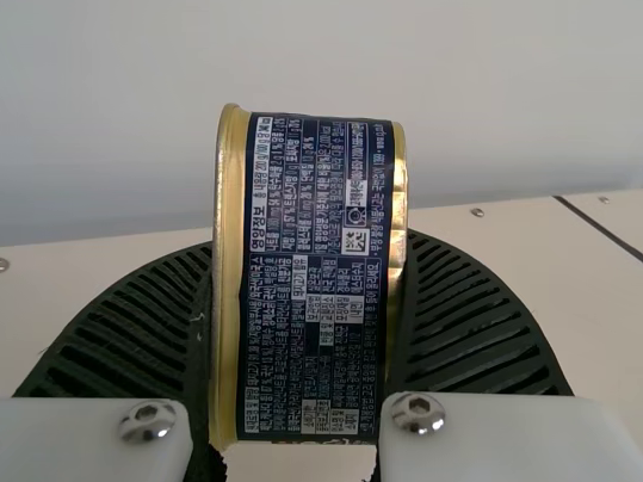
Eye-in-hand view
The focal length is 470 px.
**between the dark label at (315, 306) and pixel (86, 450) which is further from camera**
The dark label at (315, 306).

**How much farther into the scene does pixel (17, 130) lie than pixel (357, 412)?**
213 millimeters.

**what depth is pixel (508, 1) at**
444 millimeters.

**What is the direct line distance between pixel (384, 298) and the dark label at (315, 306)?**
17 millimeters.

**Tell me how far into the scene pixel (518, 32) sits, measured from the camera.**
473 millimeters.

